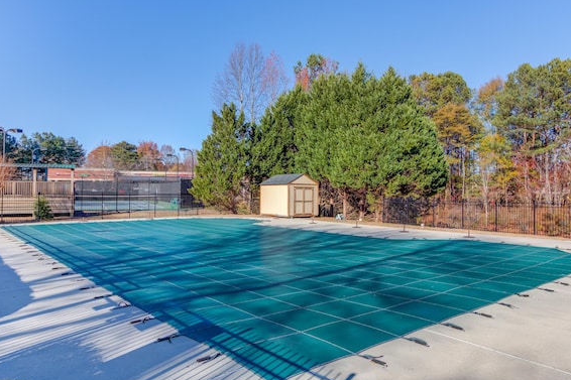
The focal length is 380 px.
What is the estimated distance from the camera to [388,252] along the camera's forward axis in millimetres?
10559

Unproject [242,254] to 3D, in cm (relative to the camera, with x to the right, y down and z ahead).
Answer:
(-113, 171, 1014)

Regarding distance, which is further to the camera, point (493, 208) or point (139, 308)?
point (493, 208)

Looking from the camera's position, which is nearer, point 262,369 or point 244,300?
point 262,369

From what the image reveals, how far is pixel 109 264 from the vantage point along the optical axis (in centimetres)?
867

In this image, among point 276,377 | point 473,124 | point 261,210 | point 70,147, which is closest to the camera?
point 276,377

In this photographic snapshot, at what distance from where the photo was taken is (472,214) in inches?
822

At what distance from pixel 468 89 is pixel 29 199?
3690 cm

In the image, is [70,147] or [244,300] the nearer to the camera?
[244,300]

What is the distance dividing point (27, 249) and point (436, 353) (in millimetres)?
11015

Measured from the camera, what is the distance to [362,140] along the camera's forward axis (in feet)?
65.5

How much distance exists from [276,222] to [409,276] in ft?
42.0

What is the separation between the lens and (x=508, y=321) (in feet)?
16.1

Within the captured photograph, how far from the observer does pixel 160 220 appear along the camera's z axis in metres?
21.0

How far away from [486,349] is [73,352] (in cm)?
423

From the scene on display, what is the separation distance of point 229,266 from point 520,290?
558 cm

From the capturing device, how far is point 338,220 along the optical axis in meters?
21.1

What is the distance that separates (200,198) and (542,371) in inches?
934

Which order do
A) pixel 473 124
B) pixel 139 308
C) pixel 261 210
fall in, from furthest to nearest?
pixel 473 124 > pixel 261 210 > pixel 139 308

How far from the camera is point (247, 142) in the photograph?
1007 inches

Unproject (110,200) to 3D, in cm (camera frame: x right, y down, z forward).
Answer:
(-1499, 86, 3287)

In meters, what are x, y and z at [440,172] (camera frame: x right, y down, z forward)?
(8.09, -0.90, 19.93)

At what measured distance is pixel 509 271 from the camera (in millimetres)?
8080
